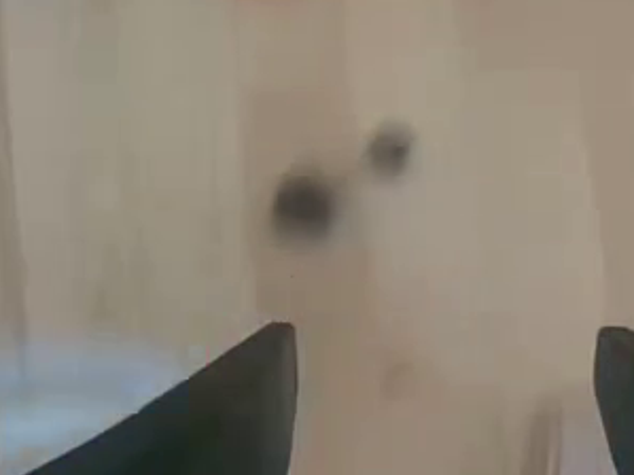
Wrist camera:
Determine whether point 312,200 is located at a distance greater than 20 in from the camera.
no
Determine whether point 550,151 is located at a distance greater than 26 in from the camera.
no
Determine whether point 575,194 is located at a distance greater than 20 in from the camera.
no
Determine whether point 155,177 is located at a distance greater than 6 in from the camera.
yes
